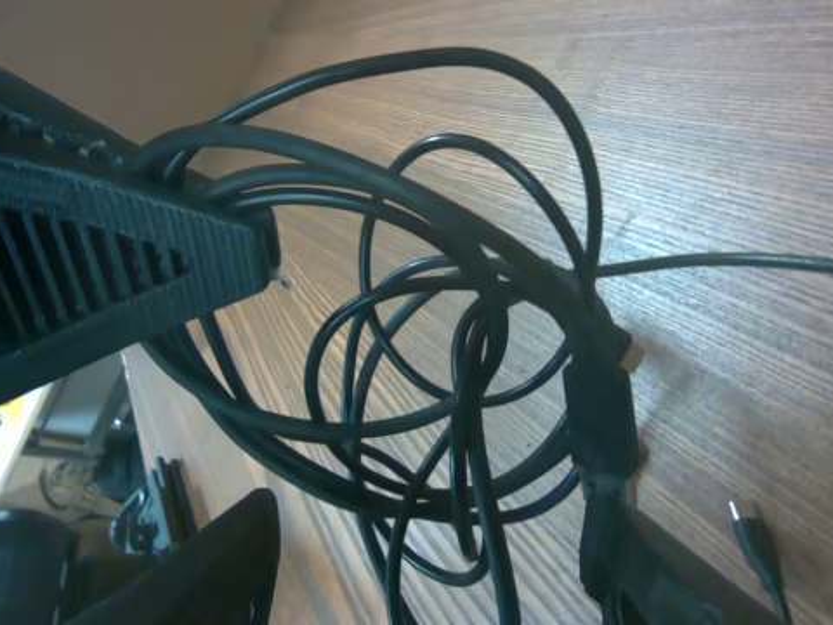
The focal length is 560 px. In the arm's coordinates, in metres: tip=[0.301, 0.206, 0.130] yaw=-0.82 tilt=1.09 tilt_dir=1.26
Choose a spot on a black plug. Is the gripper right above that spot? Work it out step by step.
Black plug: pixel (750, 528)
Going straight down, the gripper lands at: (730, 552)
Error right in the image ≈ 0.009 m
Error up in the image ≈ 0.007 m
Image right, in the arm's axes = (cos(yaw), sin(yaw)) = (cos(-0.82), sin(-0.82)) = (0.682, -0.731)
Image up, in the arm's axes = (-sin(yaw), cos(yaw)) = (0.731, 0.682)
Move = error right × image right + error up × image up = 0.009 × (0.682, -0.731) + 0.007 × (0.731, 0.682) = (0.011, -0.002) m
Target = tip + move = (0.301, 0.206) + (0.011, -0.002) = (0.312, 0.204) m
Length of the move = √(0.011² + (-0.002)²) = 0.011 m
Lined up (within 0.02 m)? 0.011 < 0.02, so yes
